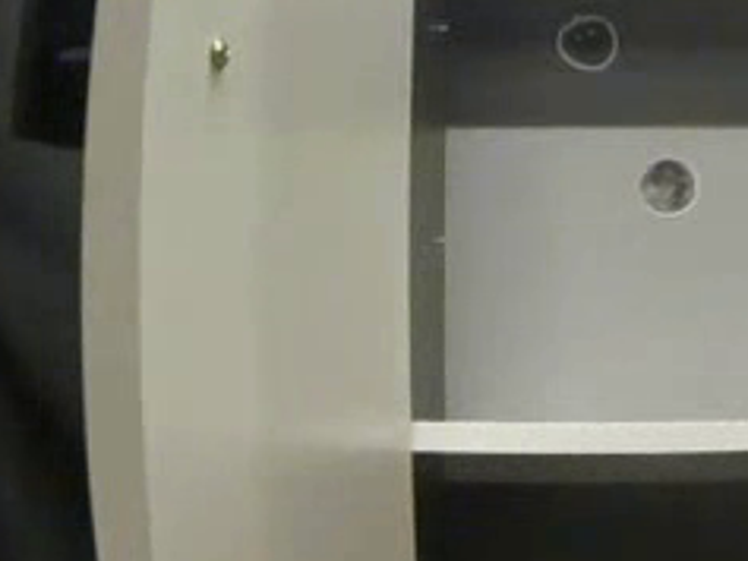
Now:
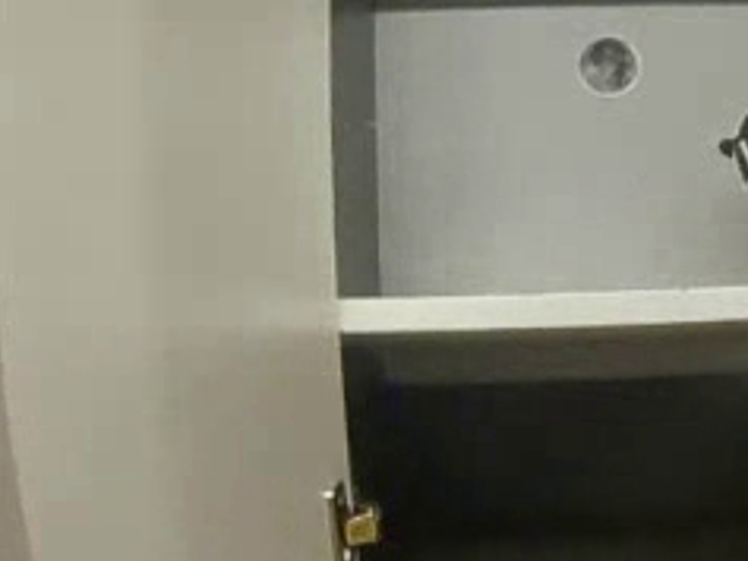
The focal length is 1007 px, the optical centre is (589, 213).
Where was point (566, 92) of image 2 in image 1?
[627, 213]
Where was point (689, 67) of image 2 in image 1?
[745, 189]
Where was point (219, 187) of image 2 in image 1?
[315, 341]
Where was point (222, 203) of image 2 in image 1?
[317, 354]
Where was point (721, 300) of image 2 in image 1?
out of view
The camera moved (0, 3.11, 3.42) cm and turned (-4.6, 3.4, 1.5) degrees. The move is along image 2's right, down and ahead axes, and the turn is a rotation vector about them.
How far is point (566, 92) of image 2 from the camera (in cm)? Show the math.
Same point in image 1: (627, 213)
Lens distortion: too large to triangulate
Depth by eye ≈ 67.1 cm
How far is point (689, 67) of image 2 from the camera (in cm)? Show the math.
Same point in image 1: (745, 189)
Lens distortion: too large to triangulate
Depth by eye ≈ 67.3 cm
